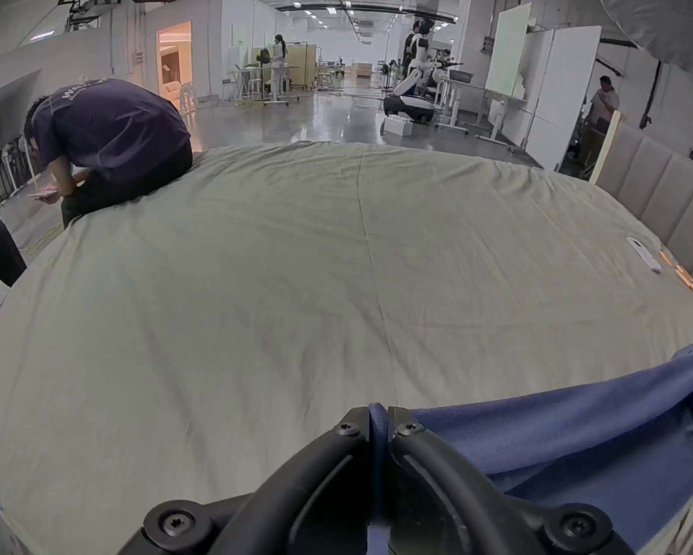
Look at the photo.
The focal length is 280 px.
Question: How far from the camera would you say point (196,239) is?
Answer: 46.0 cm.

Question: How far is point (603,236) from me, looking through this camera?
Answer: Roughly 54.3 cm from the viewpoint.

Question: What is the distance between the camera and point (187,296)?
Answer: 35.6 cm or so.

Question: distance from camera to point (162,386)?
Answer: Looks like 25.5 cm.

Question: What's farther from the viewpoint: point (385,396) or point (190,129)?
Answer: Point (190,129) is further.

